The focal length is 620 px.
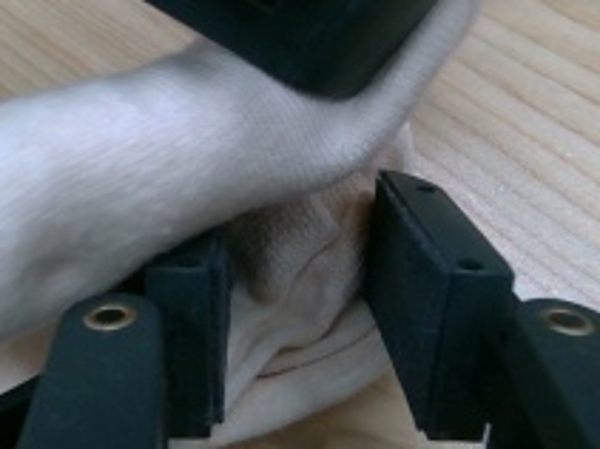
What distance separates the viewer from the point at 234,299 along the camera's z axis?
87 millimetres

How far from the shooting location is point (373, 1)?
63 millimetres

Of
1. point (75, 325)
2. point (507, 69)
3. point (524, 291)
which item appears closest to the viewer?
point (75, 325)

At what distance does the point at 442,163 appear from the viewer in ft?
0.42

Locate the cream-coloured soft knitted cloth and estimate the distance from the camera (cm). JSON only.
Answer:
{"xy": [78, 214], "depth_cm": 6.9}

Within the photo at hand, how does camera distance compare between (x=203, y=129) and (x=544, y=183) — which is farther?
(x=544, y=183)

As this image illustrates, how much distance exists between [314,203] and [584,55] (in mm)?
89

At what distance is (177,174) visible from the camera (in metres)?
0.07

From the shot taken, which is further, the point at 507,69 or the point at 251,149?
the point at 507,69

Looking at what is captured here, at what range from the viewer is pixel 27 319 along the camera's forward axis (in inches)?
2.55

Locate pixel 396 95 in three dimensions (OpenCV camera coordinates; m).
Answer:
(0.012, -0.016, 0.076)

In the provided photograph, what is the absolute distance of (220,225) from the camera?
0.08m

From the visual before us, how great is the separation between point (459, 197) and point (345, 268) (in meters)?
0.04

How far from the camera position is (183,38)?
149 millimetres

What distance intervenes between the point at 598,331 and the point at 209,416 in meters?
0.04

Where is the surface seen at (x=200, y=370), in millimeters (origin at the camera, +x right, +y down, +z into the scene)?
(-12, 17, 71)

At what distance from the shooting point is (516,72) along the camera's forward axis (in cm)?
14.0

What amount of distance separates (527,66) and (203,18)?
9.9 centimetres
